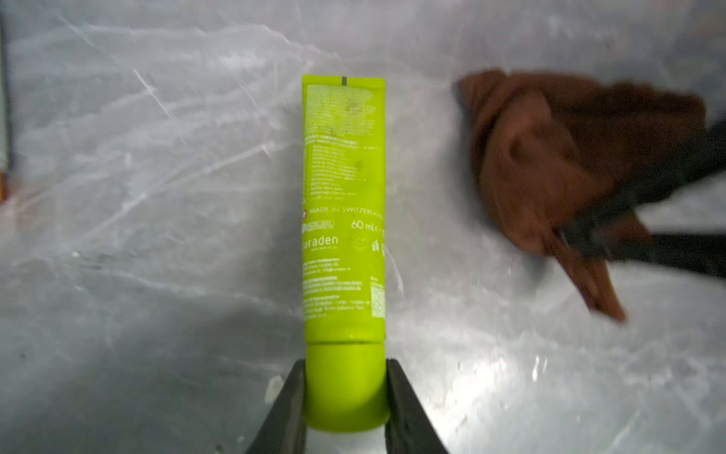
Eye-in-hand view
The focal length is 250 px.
> Set the gripper width for the toothpaste tube @ (343, 205): how wide is it? Reply in plain English.
Best guess: 32 mm.
> What's the span of the toothpaste tube @ (343, 205) along its longest direction? Reply in plain English.
It measures roughly 132 mm.
> The toothpaste tube @ (343, 205) is how far from the camera? Reply in plain English.
100 mm or so.
